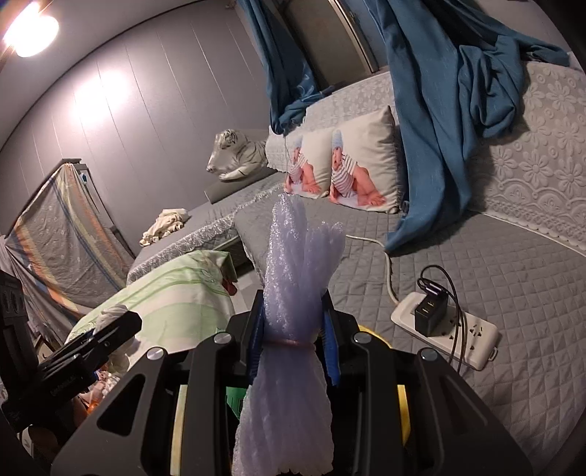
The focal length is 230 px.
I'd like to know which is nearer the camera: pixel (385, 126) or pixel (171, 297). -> pixel (171, 297)
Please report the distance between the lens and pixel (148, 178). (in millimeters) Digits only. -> 1938
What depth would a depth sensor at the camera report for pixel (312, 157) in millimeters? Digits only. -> 1092
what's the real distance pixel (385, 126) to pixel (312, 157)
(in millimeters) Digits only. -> 480
